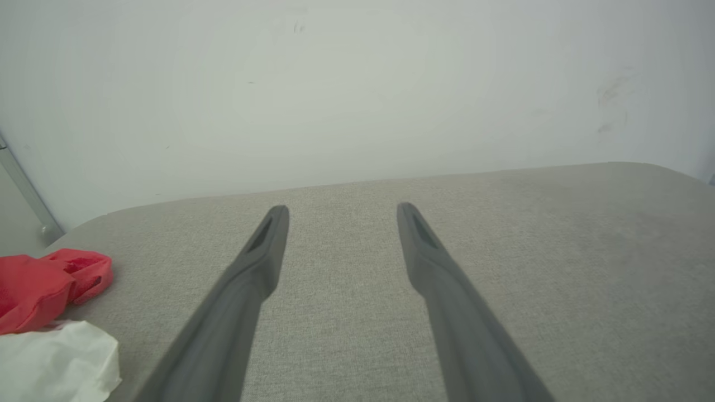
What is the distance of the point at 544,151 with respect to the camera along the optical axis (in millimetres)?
696

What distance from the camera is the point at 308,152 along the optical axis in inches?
24.81

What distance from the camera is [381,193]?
0.433 metres

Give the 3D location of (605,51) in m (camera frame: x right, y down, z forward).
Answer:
(0.575, -0.324, 0.594)

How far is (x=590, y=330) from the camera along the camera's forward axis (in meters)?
0.210

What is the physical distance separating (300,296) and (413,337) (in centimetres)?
10.7

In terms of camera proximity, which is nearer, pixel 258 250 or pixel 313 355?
pixel 258 250

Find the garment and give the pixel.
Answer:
[39,288]

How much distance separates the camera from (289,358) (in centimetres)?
20.4

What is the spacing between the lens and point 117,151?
1.916 feet

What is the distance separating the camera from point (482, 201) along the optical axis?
1.278 feet

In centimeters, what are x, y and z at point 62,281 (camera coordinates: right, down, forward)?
(-26.4, 8.0, 23.1)

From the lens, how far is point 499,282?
0.257m

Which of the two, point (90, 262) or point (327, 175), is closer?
point (90, 262)

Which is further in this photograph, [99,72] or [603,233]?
[99,72]

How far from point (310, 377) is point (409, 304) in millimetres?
99

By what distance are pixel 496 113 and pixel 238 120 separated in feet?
1.924

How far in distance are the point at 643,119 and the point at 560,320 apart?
0.812 metres
